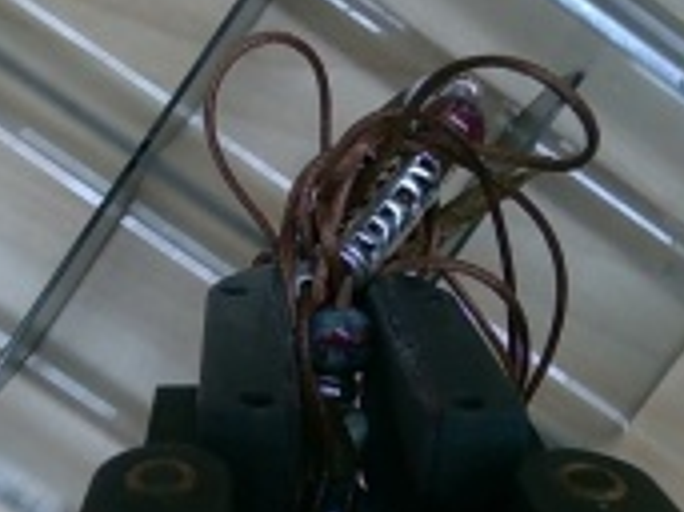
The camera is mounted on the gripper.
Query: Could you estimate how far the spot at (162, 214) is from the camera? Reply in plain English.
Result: 7.3 in, roughly.
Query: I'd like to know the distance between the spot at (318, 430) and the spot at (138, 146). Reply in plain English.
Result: ~4.3 in
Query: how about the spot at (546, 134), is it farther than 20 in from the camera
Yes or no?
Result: No
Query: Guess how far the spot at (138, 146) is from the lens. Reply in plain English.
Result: About 7.3 in from the camera.
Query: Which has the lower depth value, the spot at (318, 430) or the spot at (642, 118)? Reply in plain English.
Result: The spot at (318, 430) is closer to the camera.
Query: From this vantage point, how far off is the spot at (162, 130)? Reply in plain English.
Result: I'd say 6.9 in.
